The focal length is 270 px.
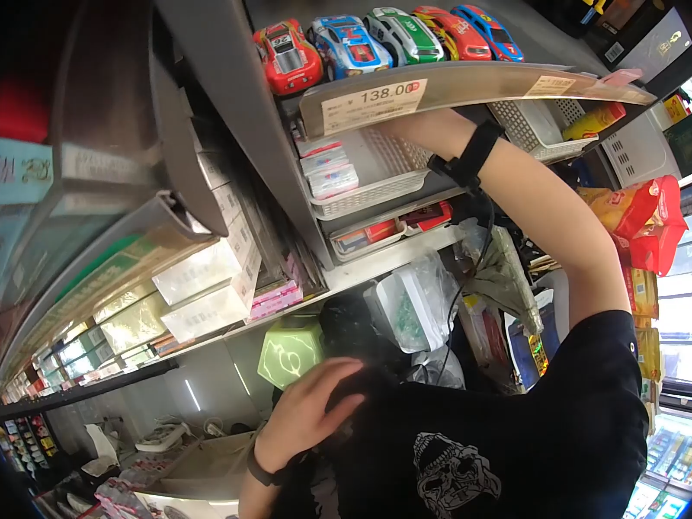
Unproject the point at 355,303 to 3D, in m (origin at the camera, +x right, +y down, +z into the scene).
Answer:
(0.040, 0.189, 1.151)

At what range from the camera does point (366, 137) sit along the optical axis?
0.375 m

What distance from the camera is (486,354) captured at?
0.966 m

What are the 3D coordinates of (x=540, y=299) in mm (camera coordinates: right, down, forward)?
(522, 107, 573)

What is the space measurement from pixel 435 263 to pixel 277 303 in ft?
1.530

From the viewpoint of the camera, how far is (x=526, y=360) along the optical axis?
0.582 meters

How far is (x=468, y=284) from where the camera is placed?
721mm

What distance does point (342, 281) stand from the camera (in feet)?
2.153

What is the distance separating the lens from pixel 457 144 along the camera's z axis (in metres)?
0.207

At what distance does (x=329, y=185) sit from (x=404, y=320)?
462mm

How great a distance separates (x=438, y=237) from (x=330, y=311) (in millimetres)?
644

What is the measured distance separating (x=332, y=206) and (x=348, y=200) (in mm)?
21

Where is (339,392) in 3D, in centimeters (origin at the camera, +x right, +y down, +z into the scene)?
(-4.4, 71.8, 131.3)

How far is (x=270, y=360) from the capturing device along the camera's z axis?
940 millimetres

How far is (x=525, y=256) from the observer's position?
1.562 ft

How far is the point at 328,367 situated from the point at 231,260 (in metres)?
0.203

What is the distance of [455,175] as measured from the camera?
231mm

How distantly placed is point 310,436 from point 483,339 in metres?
0.954
